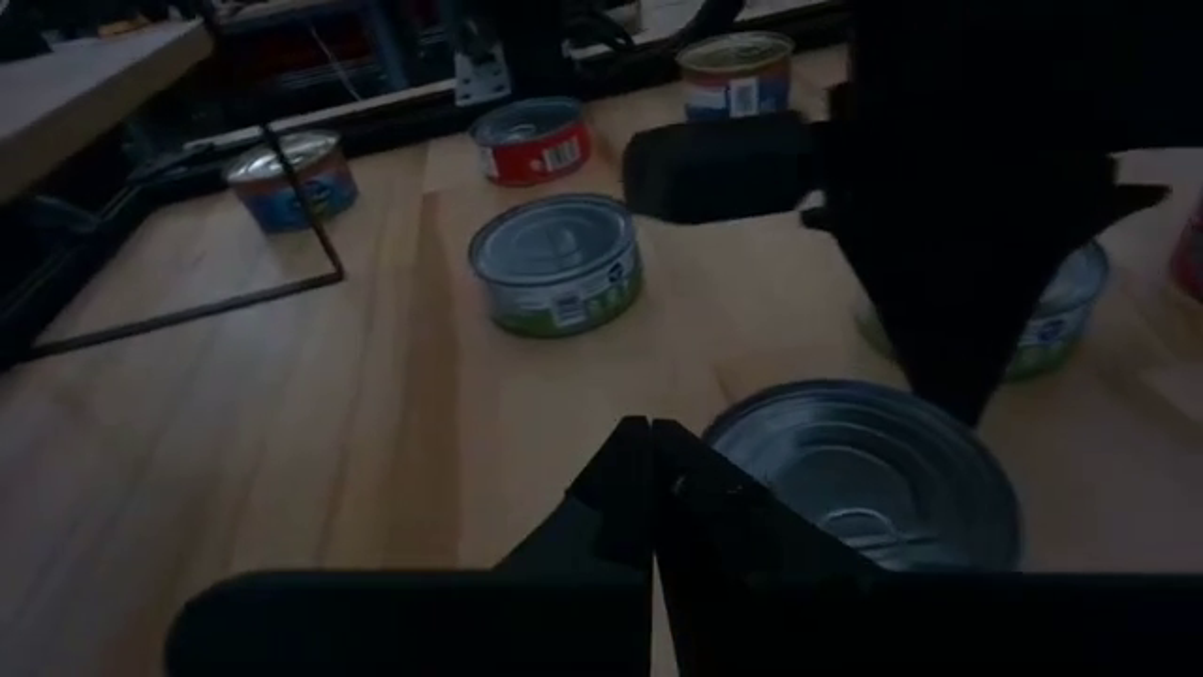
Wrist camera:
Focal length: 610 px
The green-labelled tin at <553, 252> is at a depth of 28.7 cm.
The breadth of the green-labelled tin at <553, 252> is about 7.2 cm.
